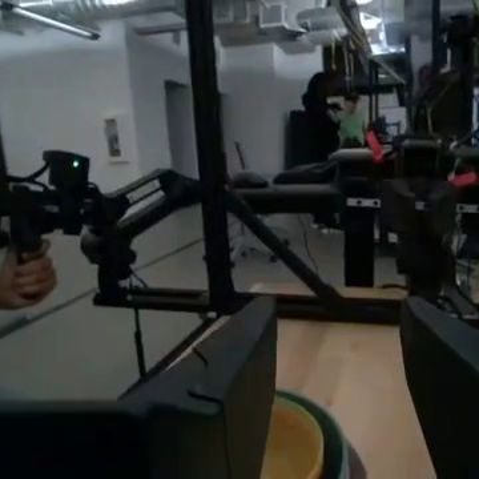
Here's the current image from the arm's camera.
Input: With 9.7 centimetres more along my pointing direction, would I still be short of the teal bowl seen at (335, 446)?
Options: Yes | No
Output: Yes
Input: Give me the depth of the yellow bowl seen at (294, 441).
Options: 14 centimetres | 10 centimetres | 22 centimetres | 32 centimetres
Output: 32 centimetres
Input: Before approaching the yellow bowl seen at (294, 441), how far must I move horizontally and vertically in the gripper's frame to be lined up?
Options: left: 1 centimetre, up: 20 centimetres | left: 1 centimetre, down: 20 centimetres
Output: left: 1 centimetre, down: 20 centimetres
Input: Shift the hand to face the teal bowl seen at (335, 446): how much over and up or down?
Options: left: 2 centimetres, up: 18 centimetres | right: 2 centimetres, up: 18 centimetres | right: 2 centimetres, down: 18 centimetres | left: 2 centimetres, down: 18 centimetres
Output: right: 2 centimetres, down: 18 centimetres
